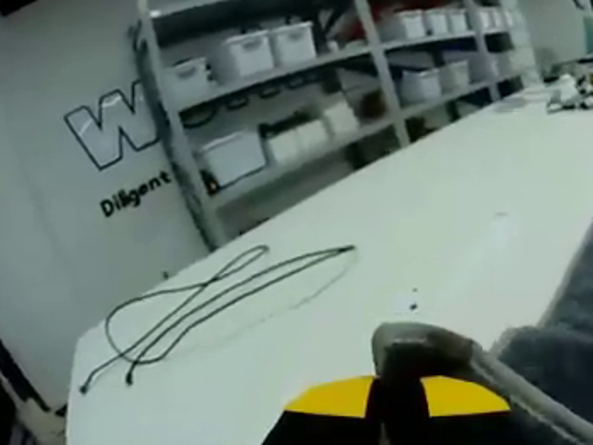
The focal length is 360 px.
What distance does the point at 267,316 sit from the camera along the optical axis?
494 mm

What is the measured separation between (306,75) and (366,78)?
0.682 metres

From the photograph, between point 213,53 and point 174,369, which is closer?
point 174,369

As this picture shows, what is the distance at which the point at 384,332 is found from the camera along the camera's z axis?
0.115 m

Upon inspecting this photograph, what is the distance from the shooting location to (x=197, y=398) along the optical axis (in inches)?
14.99

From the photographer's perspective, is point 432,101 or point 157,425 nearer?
point 157,425

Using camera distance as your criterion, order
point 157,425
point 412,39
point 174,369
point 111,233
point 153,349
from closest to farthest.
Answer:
point 157,425 → point 174,369 → point 153,349 → point 111,233 → point 412,39

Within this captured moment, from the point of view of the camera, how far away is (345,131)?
2.833 meters

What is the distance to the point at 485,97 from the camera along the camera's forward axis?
387.9cm

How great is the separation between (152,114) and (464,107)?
11.117 ft

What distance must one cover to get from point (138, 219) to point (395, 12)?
2.806 metres

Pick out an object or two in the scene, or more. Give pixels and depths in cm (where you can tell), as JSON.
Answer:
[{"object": "black cable", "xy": [209, 304]}, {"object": "long white table", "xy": [403, 253], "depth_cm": 49.9}]

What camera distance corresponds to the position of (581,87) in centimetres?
98.9

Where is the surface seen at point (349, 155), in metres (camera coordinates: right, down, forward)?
(0.466, -0.608, 3.204)

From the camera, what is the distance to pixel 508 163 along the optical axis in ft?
2.139

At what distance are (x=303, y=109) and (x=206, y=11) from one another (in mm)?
1346

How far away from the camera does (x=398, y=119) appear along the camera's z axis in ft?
8.716

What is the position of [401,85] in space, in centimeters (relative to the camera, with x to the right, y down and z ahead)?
(100.2, -138.1, 331.5)
